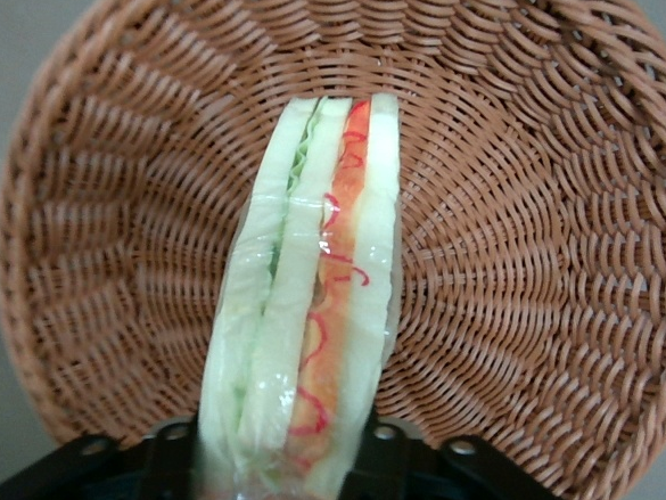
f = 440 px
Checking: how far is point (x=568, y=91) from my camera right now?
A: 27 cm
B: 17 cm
B
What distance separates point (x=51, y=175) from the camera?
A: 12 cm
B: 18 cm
B
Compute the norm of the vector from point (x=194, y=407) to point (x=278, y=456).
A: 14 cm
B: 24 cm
A
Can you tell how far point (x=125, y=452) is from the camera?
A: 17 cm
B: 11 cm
B
